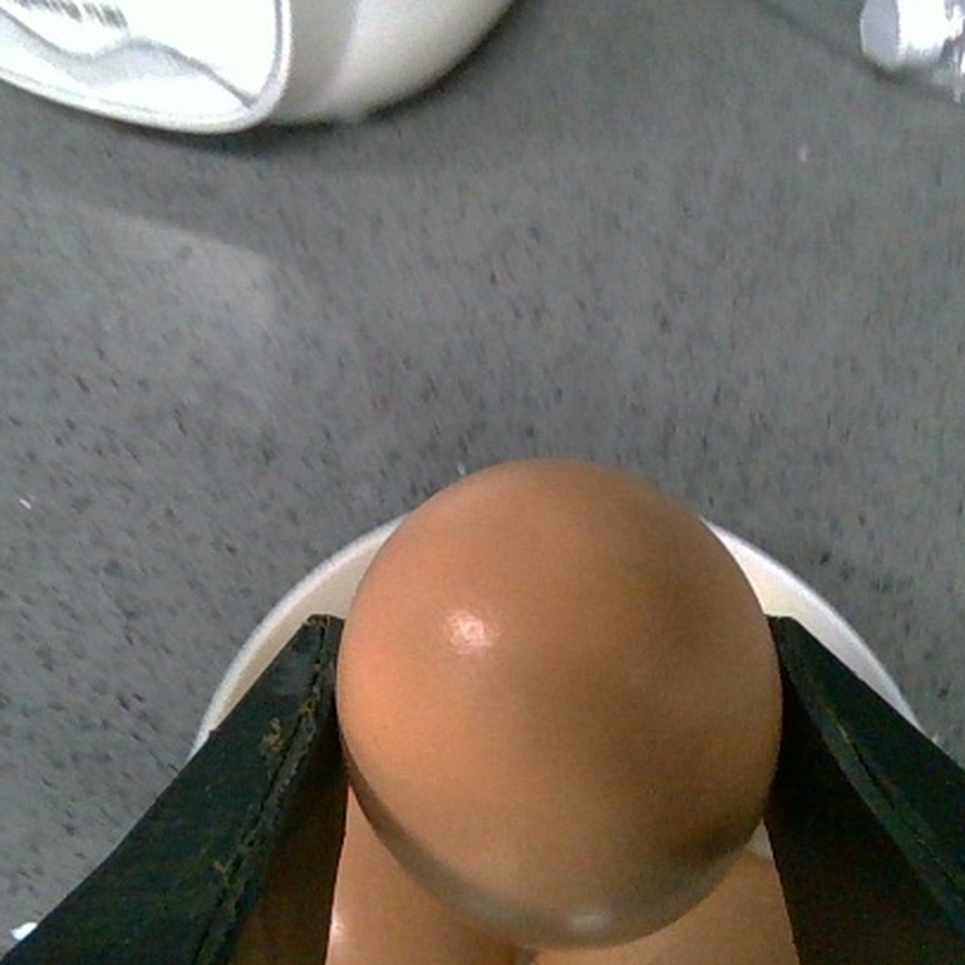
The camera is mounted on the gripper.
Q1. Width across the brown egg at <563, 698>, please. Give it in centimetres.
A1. 3.9

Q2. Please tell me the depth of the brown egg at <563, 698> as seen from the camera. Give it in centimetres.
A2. 7.6

